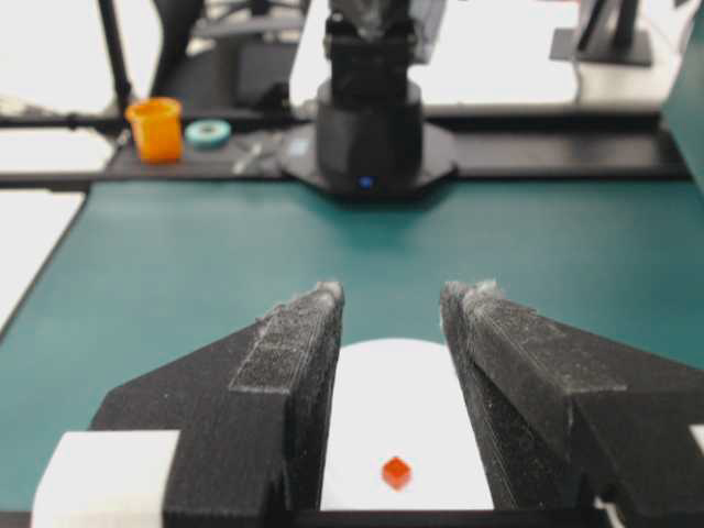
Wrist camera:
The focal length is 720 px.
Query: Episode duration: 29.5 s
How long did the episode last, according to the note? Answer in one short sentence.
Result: The episode lasted 29.5 s.
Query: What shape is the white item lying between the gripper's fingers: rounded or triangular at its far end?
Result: It is rounded at its far end.
Query: If I drew a straight line from the spot located at 396,473 to point 439,443, how long would it be in centimetres? Just the number.
Result: 4.2
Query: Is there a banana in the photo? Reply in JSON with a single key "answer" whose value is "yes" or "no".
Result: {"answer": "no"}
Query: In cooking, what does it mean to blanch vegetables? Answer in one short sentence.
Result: It means boiling them briefly and then cooling them quickly in cold water.
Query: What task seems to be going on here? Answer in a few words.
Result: Reaching for something on a work surface
